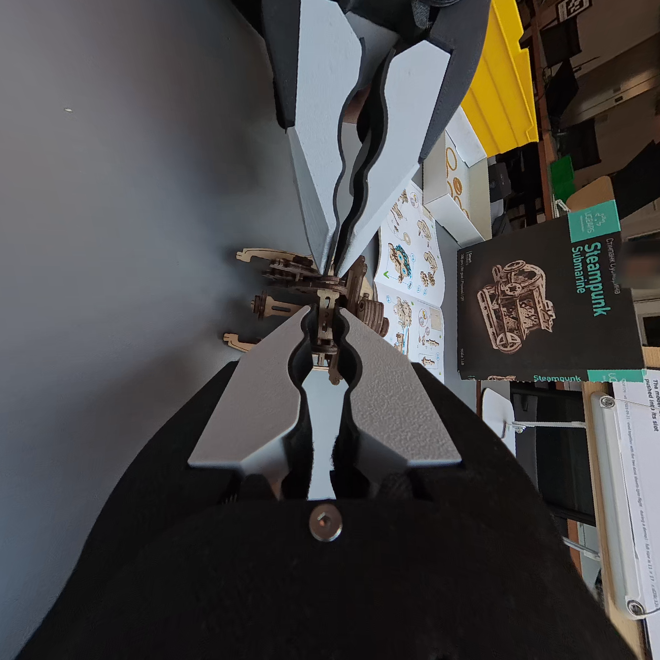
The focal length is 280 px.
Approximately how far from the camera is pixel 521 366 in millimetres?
324

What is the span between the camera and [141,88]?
0.143 metres

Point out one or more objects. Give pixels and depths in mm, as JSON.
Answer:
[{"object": "white open box", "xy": [460, 178], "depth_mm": 470}, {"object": "paper stand", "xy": [625, 500], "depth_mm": 287}, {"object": "model", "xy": [282, 271], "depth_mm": 154}]

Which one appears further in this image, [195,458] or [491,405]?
[491,405]

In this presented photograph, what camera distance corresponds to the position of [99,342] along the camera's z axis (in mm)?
120

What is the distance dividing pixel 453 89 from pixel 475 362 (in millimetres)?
316

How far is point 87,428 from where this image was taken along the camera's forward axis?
115 mm

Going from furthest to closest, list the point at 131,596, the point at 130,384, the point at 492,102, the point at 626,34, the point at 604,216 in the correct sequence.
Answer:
the point at 626,34, the point at 492,102, the point at 604,216, the point at 130,384, the point at 131,596

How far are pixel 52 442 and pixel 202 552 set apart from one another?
105 millimetres

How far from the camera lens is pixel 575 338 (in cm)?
29.5

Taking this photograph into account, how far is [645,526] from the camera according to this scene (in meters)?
0.282

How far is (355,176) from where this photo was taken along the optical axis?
0.135m

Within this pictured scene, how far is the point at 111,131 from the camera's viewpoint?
132mm

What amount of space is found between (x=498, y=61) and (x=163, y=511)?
0.542m

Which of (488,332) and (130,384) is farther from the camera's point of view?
(488,332)

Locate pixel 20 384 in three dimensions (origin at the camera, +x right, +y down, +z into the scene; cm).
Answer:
(-11.5, 2.0, 10.3)

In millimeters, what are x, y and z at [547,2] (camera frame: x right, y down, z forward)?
(2564, -3863, 3270)

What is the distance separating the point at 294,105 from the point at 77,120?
3.92 inches
